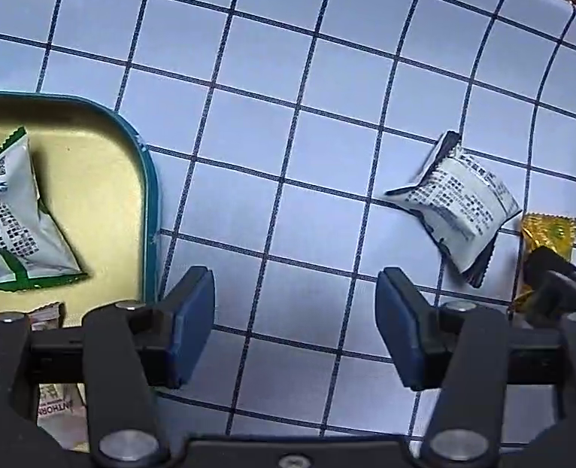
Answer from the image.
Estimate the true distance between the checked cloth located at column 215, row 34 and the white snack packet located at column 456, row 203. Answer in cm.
roughly 13.3 cm
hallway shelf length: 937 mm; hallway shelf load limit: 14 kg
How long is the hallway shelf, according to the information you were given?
937 mm
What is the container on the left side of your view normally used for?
It is normally used for holding or carrying small items.
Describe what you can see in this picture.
Several small wrapped packets are visible, some in a yellowish container with a teal rim and others on a white surface with a dark grid, with black gripper fingers in the foreground.
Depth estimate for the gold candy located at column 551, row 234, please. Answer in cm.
It's about 25.5 cm away.
